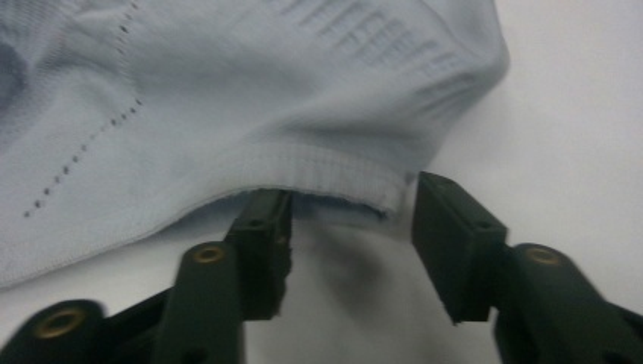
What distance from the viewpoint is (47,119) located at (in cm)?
11.7

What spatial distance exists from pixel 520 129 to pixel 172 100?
142mm

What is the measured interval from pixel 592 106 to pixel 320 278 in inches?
5.77

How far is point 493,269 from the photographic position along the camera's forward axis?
72 mm

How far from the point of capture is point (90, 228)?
3.91 inches

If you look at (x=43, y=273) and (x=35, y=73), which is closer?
(x=43, y=273)

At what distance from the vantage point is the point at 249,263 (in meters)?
0.074

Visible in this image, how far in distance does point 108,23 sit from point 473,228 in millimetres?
104

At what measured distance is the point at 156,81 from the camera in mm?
98

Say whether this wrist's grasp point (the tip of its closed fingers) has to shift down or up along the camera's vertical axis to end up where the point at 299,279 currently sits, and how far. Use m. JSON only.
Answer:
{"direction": "down", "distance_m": 0.028}

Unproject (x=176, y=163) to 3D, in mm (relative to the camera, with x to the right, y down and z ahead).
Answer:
(-46, -6, 105)

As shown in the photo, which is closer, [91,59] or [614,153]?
[91,59]

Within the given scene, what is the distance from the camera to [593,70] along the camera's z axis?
0.160m

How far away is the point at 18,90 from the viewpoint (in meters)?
0.124

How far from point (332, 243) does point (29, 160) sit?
106mm

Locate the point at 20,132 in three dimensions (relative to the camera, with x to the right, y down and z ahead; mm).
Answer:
(-106, -17, 116)

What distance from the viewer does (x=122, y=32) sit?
0.087 meters

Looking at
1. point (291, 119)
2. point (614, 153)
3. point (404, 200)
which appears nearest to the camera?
point (291, 119)

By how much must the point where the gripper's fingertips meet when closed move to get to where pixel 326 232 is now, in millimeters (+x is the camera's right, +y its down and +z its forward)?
(-7, 12, 5)

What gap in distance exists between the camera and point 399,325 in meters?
0.112

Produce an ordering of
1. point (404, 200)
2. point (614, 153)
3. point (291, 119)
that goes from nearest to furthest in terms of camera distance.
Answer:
point (291, 119) → point (404, 200) → point (614, 153)

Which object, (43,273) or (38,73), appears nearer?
(43,273)

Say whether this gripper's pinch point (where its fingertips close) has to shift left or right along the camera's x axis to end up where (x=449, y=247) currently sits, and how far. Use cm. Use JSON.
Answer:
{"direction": "right", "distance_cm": 2.2}

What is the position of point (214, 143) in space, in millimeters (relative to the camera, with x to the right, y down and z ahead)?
(-32, -11, 98)

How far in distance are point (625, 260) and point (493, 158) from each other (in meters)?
0.058

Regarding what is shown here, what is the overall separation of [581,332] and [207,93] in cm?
9.9

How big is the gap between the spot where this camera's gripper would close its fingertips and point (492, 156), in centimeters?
7.1
